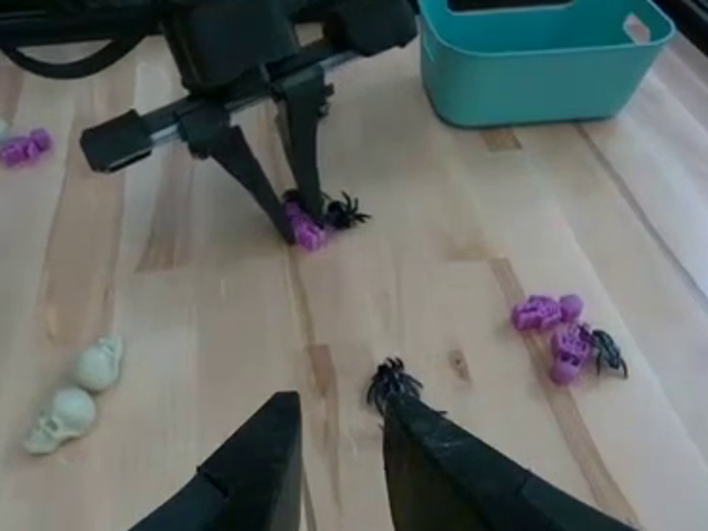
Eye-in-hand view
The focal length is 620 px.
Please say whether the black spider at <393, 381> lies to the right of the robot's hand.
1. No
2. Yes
2.

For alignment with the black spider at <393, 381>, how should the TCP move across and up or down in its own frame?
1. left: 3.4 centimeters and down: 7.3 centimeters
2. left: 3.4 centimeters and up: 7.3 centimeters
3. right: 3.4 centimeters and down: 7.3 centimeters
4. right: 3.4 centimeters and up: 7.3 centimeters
3.

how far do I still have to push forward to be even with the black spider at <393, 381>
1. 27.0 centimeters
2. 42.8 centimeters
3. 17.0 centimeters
3.

